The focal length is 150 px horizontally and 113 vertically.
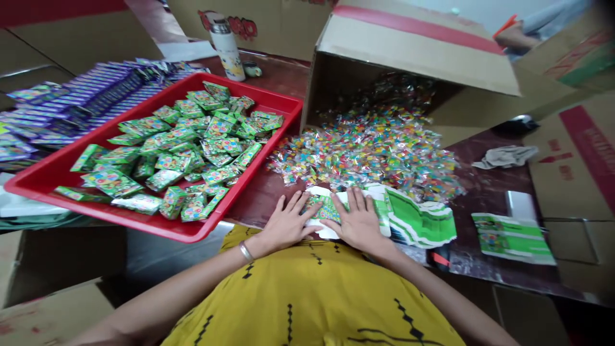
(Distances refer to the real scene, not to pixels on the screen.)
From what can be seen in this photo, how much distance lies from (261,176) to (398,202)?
1.118 ft

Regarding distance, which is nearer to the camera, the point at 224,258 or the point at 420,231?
the point at 224,258

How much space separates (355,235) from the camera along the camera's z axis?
296 millimetres

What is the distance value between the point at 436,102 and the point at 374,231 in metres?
0.445

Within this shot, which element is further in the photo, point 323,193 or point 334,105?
point 334,105

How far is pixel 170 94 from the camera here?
1.201 ft

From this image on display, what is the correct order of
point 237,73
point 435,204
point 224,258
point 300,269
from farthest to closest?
1. point 237,73
2. point 435,204
3. point 224,258
4. point 300,269

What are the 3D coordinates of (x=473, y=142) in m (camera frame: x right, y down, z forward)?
(0.564, -0.135, 0.523)

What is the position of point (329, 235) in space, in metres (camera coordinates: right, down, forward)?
(0.043, 0.196, 0.349)

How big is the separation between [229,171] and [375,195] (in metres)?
0.353

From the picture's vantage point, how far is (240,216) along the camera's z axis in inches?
13.10

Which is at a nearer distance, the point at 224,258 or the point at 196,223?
the point at 224,258

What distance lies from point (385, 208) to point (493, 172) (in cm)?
44.6

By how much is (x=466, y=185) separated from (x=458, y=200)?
7.2 cm

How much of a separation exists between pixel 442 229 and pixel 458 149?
0.371 metres

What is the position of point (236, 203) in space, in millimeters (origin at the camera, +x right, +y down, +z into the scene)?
(-169, 96, 343)

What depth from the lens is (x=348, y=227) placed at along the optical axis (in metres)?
0.313

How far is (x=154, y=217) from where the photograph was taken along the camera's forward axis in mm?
293

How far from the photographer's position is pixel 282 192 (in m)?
0.374

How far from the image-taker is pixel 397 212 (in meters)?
0.348

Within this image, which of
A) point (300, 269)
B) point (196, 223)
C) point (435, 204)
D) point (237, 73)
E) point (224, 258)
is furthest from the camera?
point (237, 73)

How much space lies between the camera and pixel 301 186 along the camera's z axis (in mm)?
389

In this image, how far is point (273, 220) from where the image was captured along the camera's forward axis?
0.341 m
